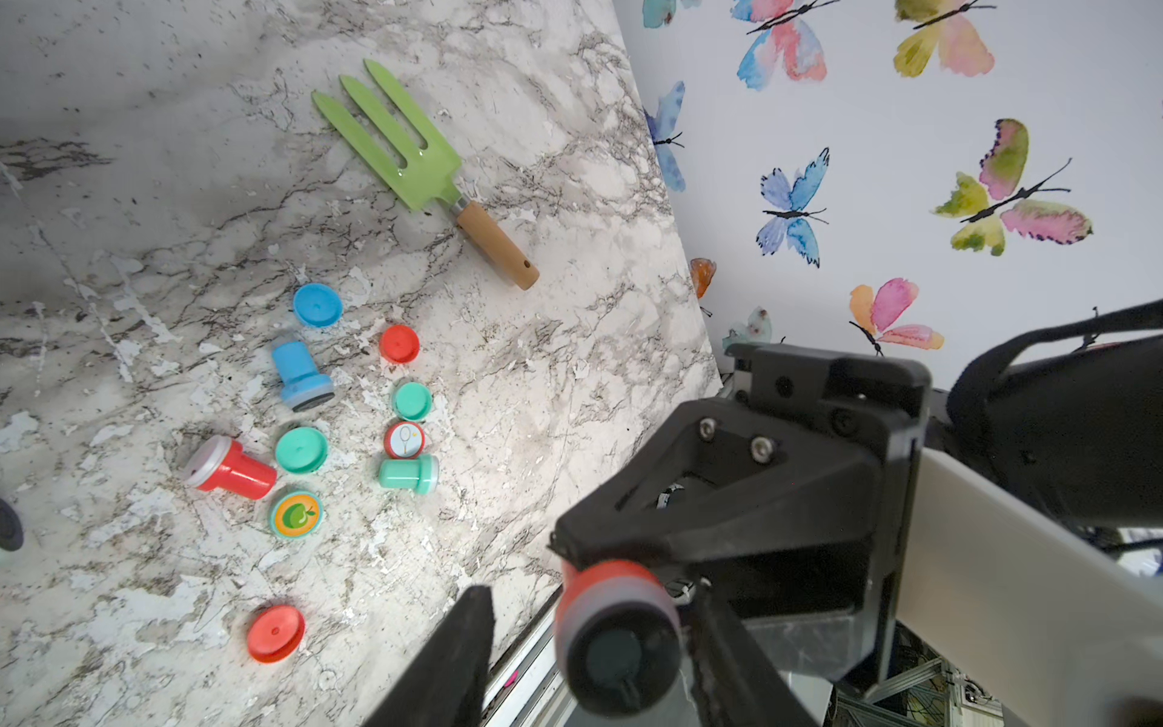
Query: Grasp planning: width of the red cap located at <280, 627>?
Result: 2.7cm
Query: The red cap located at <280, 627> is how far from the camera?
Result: 23.3cm
